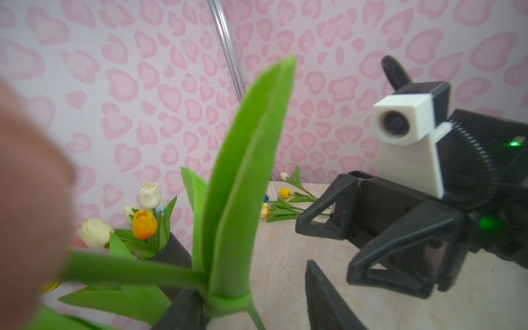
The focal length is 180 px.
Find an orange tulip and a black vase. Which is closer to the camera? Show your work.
Orange tulip: pixel (143, 223), depth ≈ 27.0 cm
Black vase: pixel (184, 316), depth ≈ 6.1 cm
Compare the depths: 6.1 < 27.0
Closer to the camera: black vase
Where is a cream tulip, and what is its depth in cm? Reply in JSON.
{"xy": [94, 231], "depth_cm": 26.9}
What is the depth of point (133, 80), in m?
0.468
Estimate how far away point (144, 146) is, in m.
0.483
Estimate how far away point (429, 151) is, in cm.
13.9
